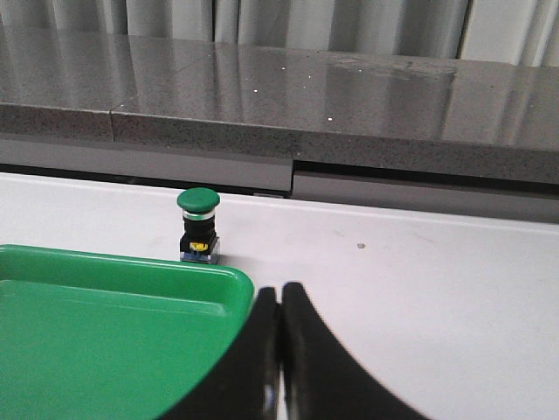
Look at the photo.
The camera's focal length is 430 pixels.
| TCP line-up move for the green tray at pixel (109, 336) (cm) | 13.4 to the left, 14.5 down |
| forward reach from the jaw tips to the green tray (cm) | 17.8 |
